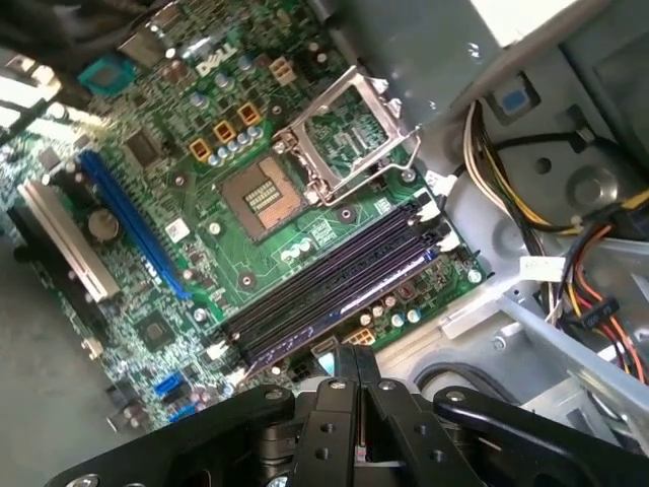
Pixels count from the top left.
> Depth reading at the dark strip @ (339, 288)? In centimeters, please. Digits only.
24.3
> please estimate depth for the green motherboard @ (194, 172)
In centimeters, please. Digits only.
24.9
> What's the camera's distance to the processor socket @ (339, 147)? In centimeters, please. Digits only.
24.0
> what depth is the spot at pixel (156, 381) at
In centimeters, please. Digits only.
26.7
